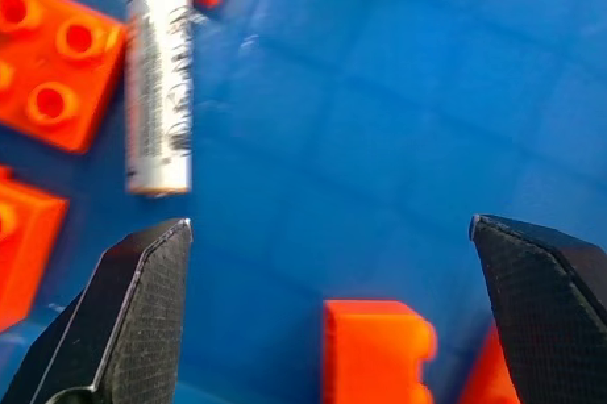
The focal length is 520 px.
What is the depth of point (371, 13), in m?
0.127
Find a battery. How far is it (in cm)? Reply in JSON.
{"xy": [158, 80], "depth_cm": 10.8}
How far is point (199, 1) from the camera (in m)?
0.121
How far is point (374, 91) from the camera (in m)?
0.127
